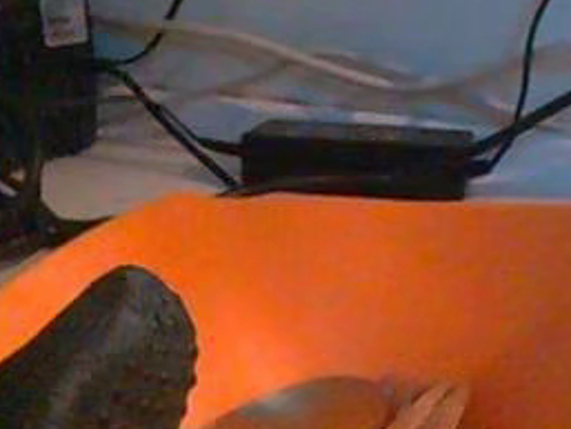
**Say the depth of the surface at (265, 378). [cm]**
26.8 cm

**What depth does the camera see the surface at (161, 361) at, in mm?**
91 mm

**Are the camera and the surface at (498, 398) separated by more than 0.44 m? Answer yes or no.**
no

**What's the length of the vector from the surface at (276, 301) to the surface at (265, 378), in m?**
0.024 m

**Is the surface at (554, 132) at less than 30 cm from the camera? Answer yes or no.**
no

